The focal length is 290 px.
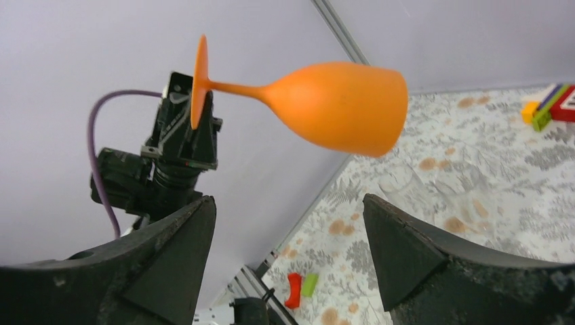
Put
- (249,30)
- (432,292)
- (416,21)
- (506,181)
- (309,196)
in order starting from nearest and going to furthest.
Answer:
(432,292)
(506,181)
(416,21)
(249,30)
(309,196)

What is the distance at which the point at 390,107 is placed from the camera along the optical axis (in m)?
0.231

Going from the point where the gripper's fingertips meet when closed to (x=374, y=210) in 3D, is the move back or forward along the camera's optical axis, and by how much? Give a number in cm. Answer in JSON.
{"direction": "back", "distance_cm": 1.9}

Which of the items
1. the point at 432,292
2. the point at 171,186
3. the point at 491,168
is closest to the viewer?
the point at 432,292

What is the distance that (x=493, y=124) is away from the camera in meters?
0.633

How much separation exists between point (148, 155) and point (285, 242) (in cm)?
59.9

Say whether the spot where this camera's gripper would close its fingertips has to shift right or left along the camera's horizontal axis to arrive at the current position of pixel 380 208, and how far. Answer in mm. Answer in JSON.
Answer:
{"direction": "right", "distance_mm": 39}

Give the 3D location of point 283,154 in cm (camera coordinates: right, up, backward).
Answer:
(-2.0, 3.4, -88.7)

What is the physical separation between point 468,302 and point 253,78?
804mm

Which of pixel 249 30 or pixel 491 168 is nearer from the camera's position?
pixel 491 168

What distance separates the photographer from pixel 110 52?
64.3cm

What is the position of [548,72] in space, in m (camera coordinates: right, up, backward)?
(0.537, 0.193, -0.602)

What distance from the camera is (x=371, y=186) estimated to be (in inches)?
29.70

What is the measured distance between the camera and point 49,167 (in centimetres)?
62.5

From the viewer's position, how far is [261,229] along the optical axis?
89.3cm

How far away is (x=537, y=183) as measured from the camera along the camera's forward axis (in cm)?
49.4

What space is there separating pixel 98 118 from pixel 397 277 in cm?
73.7

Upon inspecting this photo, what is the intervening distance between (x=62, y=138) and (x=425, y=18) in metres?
0.865

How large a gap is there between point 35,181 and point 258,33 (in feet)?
2.048

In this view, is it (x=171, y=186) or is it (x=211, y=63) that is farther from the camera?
(x=211, y=63)

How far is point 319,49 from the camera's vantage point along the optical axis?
88.5cm

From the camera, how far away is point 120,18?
0.641 metres

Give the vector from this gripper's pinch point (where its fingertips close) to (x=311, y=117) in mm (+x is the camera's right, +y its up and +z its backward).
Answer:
(18, 56, -82)

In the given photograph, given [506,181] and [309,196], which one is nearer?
[506,181]

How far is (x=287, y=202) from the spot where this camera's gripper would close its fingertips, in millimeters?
778

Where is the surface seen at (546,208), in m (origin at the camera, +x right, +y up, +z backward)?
(0.407, -0.068, -0.461)

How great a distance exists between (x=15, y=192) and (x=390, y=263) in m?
0.784
